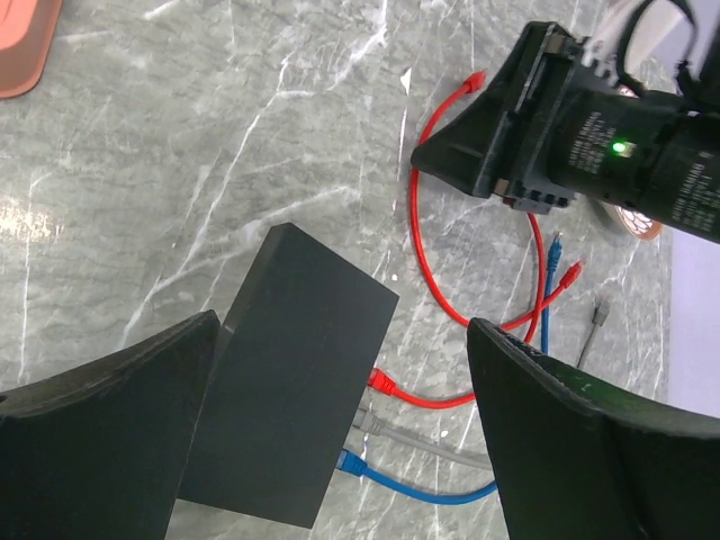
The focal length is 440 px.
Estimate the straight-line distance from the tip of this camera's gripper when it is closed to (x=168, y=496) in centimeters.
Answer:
6.9

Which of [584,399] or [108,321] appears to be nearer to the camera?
[584,399]

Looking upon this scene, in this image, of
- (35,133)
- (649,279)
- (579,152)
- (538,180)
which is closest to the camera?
(35,133)

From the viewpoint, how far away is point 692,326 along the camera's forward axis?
0.703 m

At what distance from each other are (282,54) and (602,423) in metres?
0.294

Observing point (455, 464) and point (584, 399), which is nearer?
point (584, 399)

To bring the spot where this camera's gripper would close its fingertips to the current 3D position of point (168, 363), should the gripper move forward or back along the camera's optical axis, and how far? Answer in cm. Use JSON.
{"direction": "back", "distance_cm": 3.7}

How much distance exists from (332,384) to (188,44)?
22.0cm

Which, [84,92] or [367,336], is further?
[367,336]

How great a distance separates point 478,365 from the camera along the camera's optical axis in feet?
0.443

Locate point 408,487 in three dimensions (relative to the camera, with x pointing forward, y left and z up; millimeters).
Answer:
(334, -38, -164)

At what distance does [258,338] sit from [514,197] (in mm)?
172

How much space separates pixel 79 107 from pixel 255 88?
4.01 inches

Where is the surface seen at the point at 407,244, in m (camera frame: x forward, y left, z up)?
(0.354, -0.039, 0.023)

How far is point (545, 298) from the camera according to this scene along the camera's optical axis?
0.466 m

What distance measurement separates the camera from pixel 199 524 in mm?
250

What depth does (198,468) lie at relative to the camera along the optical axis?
226mm

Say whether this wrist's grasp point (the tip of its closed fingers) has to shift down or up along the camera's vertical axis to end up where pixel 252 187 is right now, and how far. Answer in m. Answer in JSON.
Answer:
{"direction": "up", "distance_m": 0.071}

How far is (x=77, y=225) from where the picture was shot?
0.717 feet

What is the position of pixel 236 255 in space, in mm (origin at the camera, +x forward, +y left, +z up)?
(268, 74, 10)

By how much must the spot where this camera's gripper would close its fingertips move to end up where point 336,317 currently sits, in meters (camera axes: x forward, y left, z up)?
(0.130, 0.008, -0.011)

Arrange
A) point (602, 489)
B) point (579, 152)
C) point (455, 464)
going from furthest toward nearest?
point (455, 464) → point (579, 152) → point (602, 489)

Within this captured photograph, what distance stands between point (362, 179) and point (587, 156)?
15.2 centimetres

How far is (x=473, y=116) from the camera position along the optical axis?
28.2cm

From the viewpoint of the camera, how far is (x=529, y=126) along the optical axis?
0.834ft

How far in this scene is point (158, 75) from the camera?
0.244 meters

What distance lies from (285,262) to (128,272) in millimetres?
83
